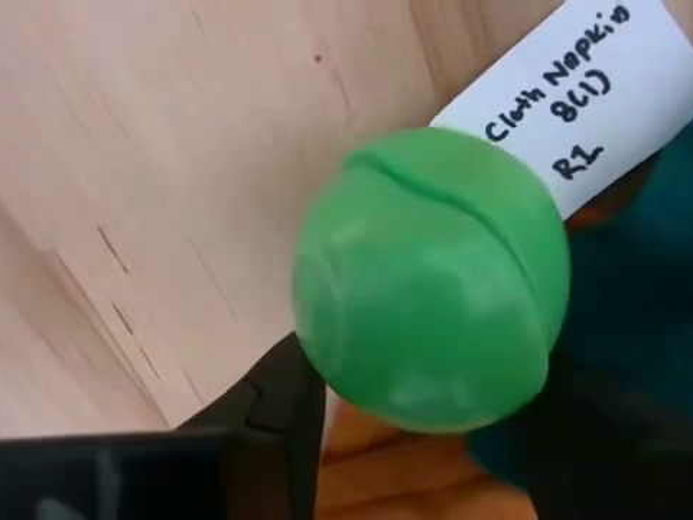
How far back from the lens is pixel (x=589, y=110)?
A) 6.5 cm
B) 4.5 cm
C) 9.3 cm
D) 3.1 cm
Answer:
C)
Am I right that pixel (x=199, y=64) is closer to the camera than pixel (x=15, y=220), or not?
A) Yes
B) No
Answer:
A)
When you look at this photo, can you tell me which of the two, pixel (x=295, y=88) or pixel (x=189, y=380), is positioned farther away from the camera that took it?
A) pixel (x=295, y=88)
B) pixel (x=189, y=380)
Answer:
B)
How far back from the lens is pixel (x=456, y=278)?
A) 13.6 cm
B) 6.5 cm
Answer:
B)
Can you measure pixel (x=589, y=110) to pixel (x=295, y=88)?
A) 9.2 cm
B) 6.2 cm
C) 13.7 cm
Answer:
B)
Is pixel (x=397, y=166) more distant from the camera than 10 cm?
A) Yes
B) No
Answer:
B)
If you stretched a string from pixel (x=456, y=278) straight to pixel (x=199, y=64), how long would it be?
A) 7.7 cm
B) 3.8 cm
Answer:
A)
